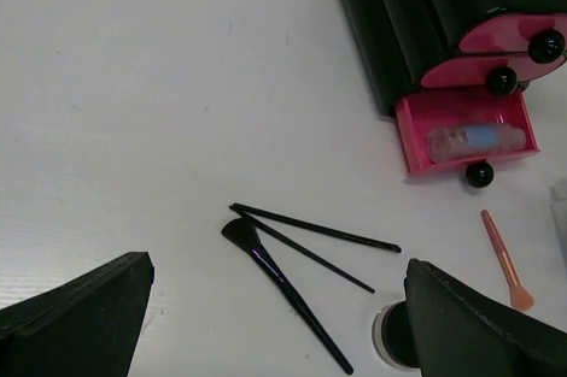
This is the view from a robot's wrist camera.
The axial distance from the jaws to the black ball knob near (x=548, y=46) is 30 cm.
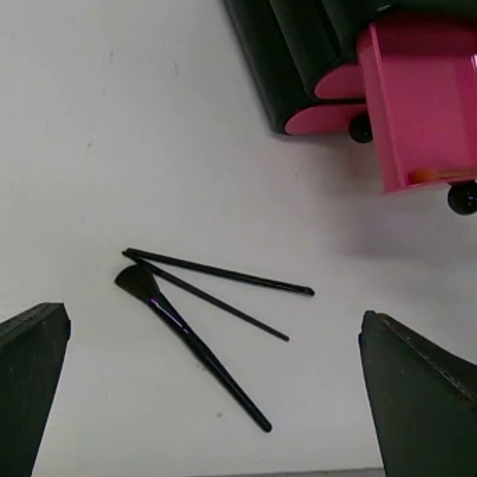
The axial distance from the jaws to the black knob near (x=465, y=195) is 26 cm.
